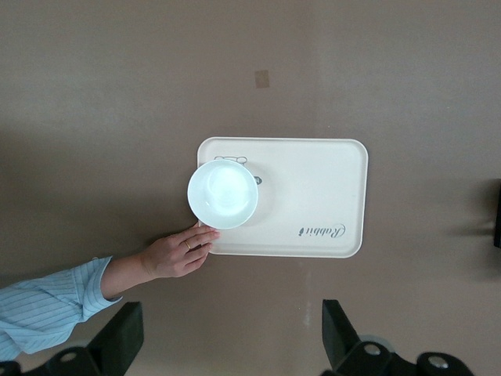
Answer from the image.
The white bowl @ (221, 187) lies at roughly 55 centimeters from the camera.
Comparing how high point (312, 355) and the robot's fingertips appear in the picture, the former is lower.
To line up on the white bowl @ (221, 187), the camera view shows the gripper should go up.
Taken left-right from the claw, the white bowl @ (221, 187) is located 5 centimeters left.
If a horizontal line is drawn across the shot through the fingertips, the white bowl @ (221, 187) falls above it.
